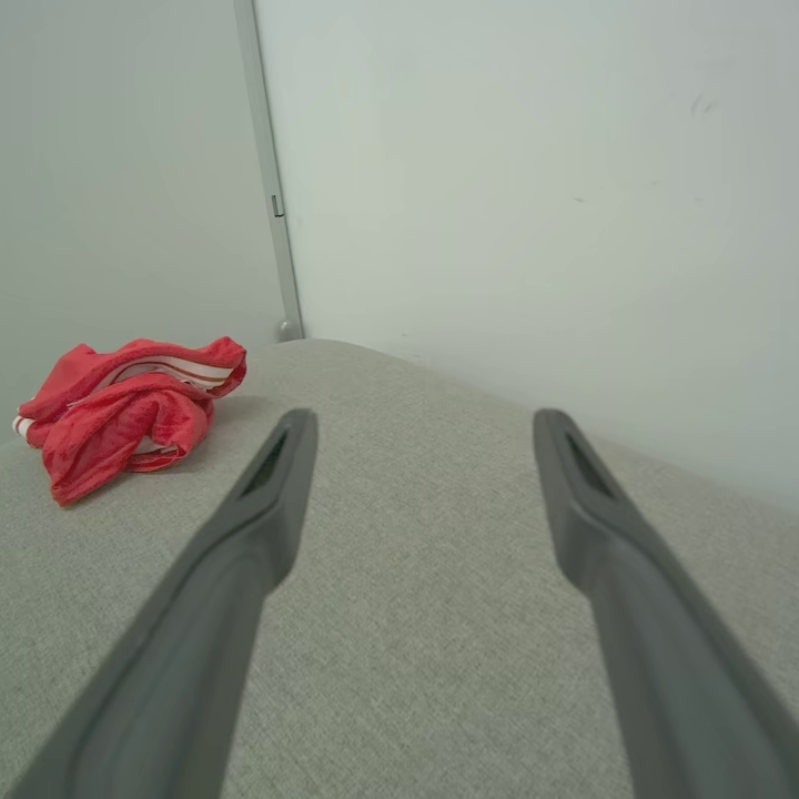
1. To pick up the garment at column 115, row 417, how wide is it across?
It's about 94 millimeters across.
2. depth from camera for the garment at column 115, row 417
Roughly 391 millimeters.
